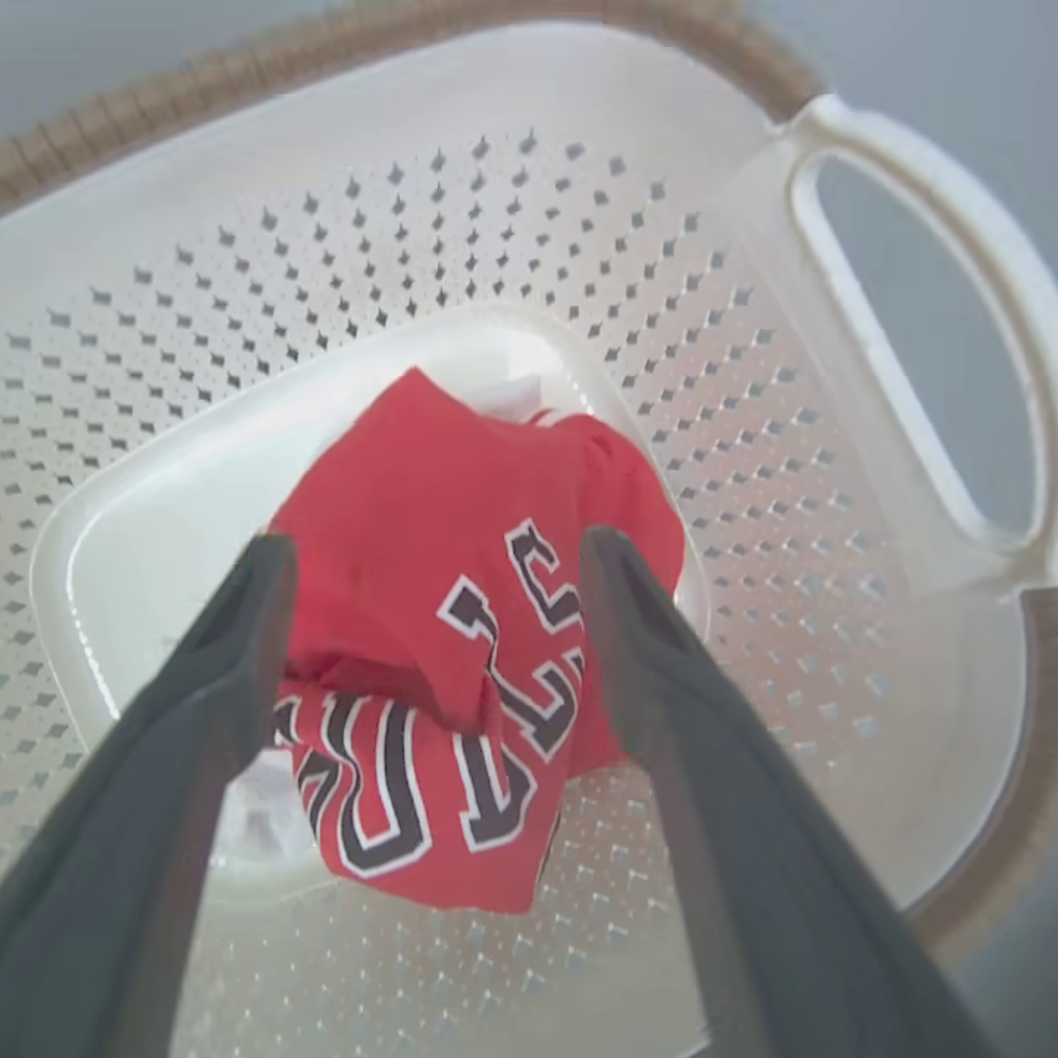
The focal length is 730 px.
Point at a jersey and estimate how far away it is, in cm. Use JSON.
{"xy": [438, 717], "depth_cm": 19.0}
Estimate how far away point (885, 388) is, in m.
0.179
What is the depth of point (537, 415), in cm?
30.5
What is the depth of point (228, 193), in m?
0.186
